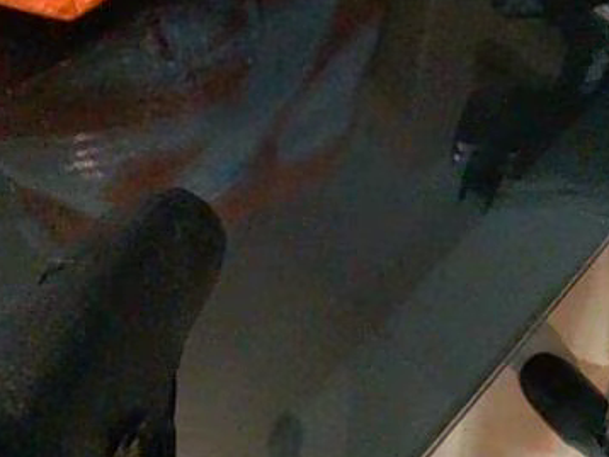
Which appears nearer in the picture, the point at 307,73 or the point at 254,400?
the point at 254,400

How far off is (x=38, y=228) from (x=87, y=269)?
0.564 ft

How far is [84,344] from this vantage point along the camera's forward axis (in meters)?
0.068

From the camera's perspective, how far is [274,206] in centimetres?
23.2

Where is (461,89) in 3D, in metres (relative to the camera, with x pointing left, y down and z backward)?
(-0.057, -0.050, -0.244)

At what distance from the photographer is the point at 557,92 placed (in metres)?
0.241

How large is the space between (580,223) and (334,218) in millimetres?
82

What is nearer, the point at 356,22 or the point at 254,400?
the point at 254,400

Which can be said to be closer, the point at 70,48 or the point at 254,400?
the point at 254,400

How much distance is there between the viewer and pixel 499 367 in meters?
0.207

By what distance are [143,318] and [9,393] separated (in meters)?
0.018

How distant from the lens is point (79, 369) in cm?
6.7

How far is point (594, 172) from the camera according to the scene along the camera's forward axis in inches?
9.01

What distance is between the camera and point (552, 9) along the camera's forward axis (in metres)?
0.230

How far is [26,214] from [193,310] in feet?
0.526

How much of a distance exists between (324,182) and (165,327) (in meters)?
0.154

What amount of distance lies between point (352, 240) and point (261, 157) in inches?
1.75

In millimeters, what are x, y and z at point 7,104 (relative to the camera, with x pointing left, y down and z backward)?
(106, -45, -254)

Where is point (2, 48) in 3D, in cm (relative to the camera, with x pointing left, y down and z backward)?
(11.2, -6.7, -26.2)

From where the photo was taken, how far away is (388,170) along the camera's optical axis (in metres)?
0.234

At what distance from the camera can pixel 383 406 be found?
0.671 ft
